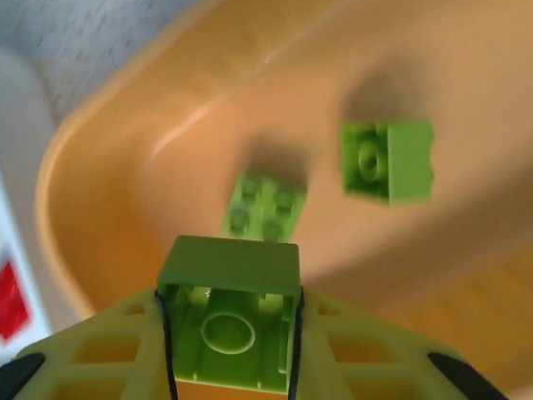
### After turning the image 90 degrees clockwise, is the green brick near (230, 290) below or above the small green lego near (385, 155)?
Above

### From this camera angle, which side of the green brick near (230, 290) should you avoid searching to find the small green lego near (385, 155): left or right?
Left

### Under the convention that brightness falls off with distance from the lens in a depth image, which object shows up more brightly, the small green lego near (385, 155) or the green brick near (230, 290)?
The green brick

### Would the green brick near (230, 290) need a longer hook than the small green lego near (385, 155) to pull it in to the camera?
No

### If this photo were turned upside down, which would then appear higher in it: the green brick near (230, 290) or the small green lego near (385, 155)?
The green brick

